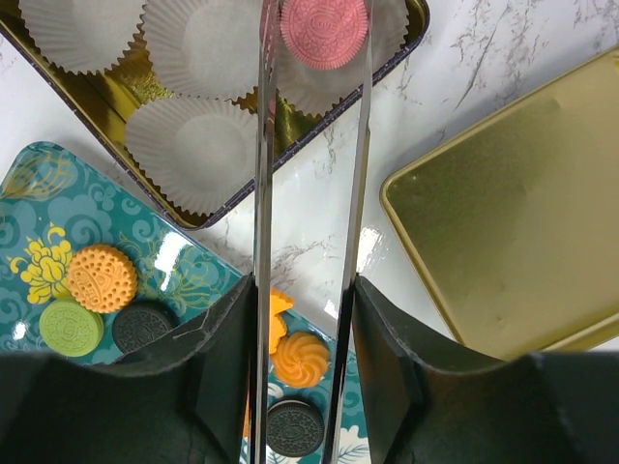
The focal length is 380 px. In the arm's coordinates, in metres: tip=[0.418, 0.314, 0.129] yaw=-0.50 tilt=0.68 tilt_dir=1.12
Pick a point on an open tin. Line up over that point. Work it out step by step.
Open tin: at (174, 211)
Spot straight below the gripper: (310, 233)
Error right in the picture ≈ -0.076 m
Error up in the picture ≈ 0.021 m
Picture right, in the arm's axes = (cos(yaw), sin(yaw)) = (cos(-0.50), sin(-0.50)) = (0.878, -0.479)
Picture up, in the arm's axes = (-sin(yaw), cos(yaw)) = (0.479, 0.878)
Move = error right × picture right + error up × picture up = -0.076 × (0.878, -0.479) + 0.021 × (0.479, 0.878) = (-0.057, 0.055) m
New position = tip + move = (0.418, 0.314) + (-0.057, 0.055) = (0.361, 0.369) m
Length of the move = √((-0.057)² + 0.055²) = 0.079 m
Lined up to begin with (within 0.02 m)? 0.079 ≥ 0.02, so no
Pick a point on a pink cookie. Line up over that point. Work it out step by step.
Pink cookie: at (324, 32)
Spot straight below the gripper: (310, 233)
Error right in the picture ≈ 0.009 m
Error up in the picture ≈ 0.112 m
Picture right, in the arm's axes = (cos(yaw), sin(yaw)) = (cos(-0.50), sin(-0.50)) = (0.878, -0.479)
Picture up, in the arm's axes = (-sin(yaw), cos(yaw)) = (0.479, 0.878)
Move = error right × picture right + error up × picture up = 0.009 × (0.878, -0.479) + 0.112 × (0.479, 0.878) = (0.062, 0.094) m
New position = tip + move = (0.418, 0.314) + (0.062, 0.094) = (0.480, 0.408) m
Length of the move = √(0.062² + 0.094²) = 0.113 m
Lined up to begin with (within 0.02 m)? 0.113 ≥ 0.02, so no
